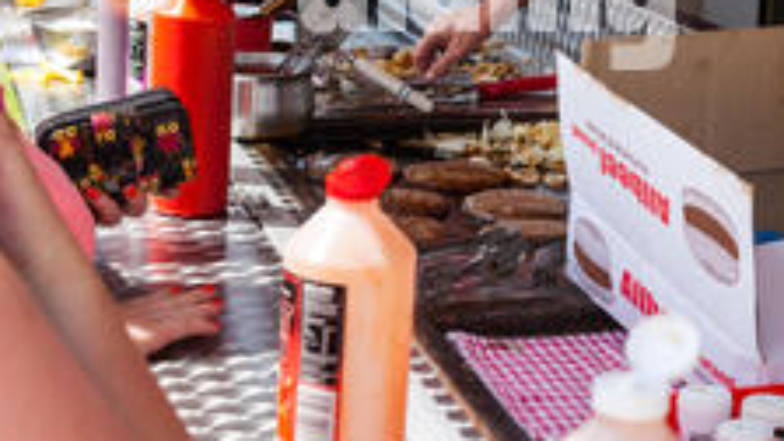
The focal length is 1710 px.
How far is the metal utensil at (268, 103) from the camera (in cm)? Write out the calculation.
Edges: (271, 52), (271, 142)
Physical size ≈ 12.7 cm
Apparent size = 142 - 52 = 90 px
Depth = focal length * physical size / apparent size = 1710 * 12.7 / 90 = 241.3 cm
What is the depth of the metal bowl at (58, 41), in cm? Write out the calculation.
Edges: (32, 35), (96, 35)
Physical size ≈ 11.9 cm
Apparent size = 96 - 32 = 64 px
Depth = focal length * physical size / apparent size = 1710 * 11.9 / 64 = 318.0 cm
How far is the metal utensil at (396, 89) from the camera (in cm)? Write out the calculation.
Edges: (350, 61), (433, 108)
Physical size ≈ 14.5 cm
Apparent size = sqrt((433 - 350)^2 + (108 - 61)^2) = 95 px
Depth = focal length * physical size / apparent size = 1710 * 14.5 / 95 = 261.0 cm
